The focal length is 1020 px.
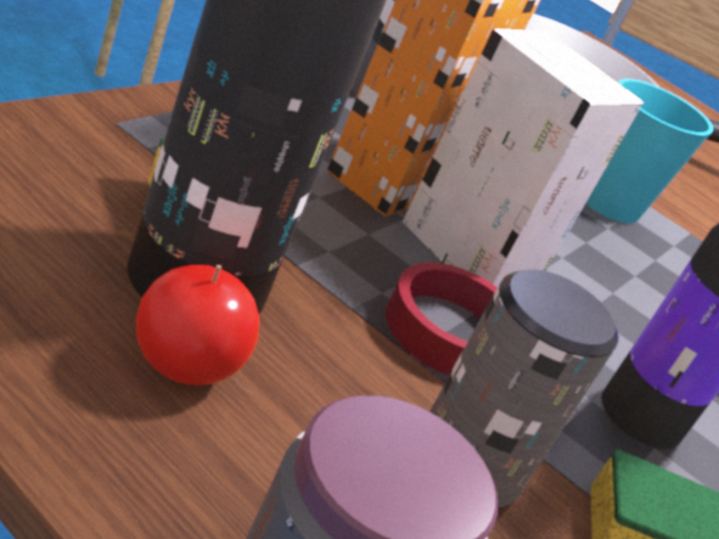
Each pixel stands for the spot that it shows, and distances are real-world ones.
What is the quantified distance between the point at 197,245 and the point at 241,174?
52mm

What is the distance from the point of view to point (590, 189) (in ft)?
2.355

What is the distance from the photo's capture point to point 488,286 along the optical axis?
0.701 meters

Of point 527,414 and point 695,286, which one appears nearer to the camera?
point 527,414

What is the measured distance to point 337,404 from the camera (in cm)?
41.6

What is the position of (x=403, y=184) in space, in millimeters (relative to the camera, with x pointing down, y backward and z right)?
(-64, -765, 33)

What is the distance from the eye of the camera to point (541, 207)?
0.691 metres

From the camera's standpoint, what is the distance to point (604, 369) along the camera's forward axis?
71.6 cm

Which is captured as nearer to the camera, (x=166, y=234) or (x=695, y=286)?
(x=166, y=234)

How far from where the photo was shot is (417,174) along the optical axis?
77.4 centimetres

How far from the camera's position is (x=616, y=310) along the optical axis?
0.791m

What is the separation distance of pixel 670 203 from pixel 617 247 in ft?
0.522

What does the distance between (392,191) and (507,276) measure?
0.256 metres

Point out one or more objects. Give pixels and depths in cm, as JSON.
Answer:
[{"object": "cup", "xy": [649, 152], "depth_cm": 87.7}, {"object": "can", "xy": [526, 372], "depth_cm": 50.2}, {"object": "box", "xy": [422, 79], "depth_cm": 72.6}]

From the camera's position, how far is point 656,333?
64.0cm

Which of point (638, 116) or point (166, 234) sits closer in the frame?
point (166, 234)

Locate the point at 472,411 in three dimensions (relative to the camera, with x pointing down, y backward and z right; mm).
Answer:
(73, -526, 58)

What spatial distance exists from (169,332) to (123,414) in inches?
1.88
